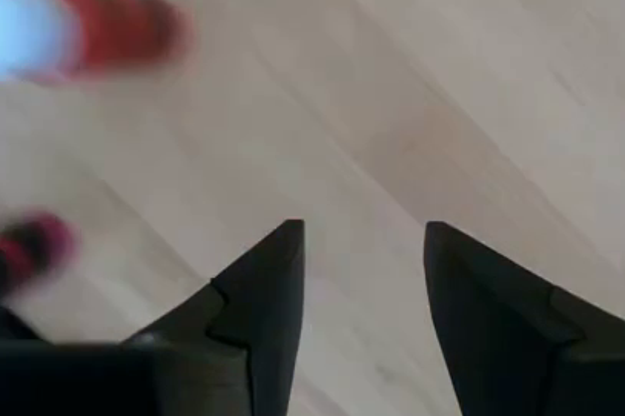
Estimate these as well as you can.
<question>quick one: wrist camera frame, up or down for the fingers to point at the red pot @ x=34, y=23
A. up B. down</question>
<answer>A</answer>
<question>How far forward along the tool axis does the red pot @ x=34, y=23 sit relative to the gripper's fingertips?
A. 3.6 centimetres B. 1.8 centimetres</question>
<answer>A</answer>
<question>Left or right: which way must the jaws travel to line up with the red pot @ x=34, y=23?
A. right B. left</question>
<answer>B</answer>
